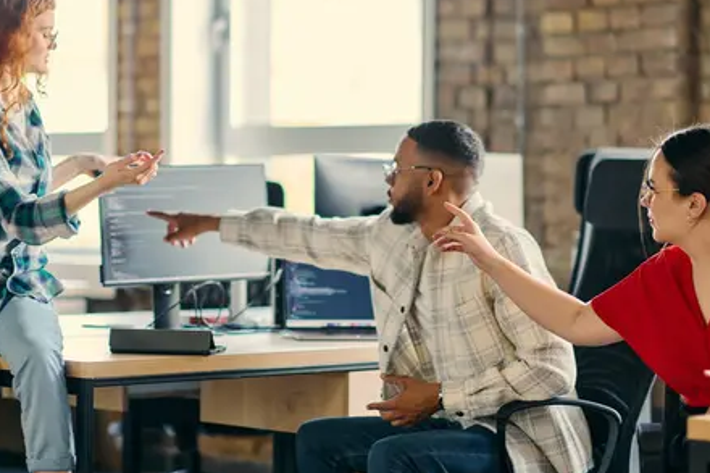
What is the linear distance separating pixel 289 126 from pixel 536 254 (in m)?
2.55

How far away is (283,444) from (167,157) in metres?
2.01

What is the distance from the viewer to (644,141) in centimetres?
417

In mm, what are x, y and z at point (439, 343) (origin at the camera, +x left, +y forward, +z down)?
(-172, 2837, 216)

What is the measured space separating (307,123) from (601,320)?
9.58ft

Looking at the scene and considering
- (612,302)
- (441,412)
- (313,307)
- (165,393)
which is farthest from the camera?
(165,393)

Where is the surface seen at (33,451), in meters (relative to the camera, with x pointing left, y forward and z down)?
(0.63, 2.73, 0.42)

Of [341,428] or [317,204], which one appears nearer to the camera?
[341,428]

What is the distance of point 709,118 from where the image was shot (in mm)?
4101

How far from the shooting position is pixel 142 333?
2.93m

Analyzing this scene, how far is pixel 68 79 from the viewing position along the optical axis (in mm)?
5879

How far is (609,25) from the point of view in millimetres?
4254

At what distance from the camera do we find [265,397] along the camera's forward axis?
3.35 metres

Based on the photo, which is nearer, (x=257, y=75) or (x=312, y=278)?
(x=312, y=278)

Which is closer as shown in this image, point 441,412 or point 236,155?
point 441,412

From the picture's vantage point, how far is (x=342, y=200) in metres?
3.53

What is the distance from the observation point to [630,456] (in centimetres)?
292

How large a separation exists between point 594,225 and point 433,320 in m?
0.49

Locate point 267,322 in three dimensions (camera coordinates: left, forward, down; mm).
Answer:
(234, 3713, 227)

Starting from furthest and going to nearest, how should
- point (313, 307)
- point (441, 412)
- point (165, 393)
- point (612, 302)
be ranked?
point (165, 393) > point (313, 307) > point (441, 412) > point (612, 302)

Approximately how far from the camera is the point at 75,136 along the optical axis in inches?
230

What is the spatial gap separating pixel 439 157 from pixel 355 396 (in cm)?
66

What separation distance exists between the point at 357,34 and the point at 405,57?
0.79ft
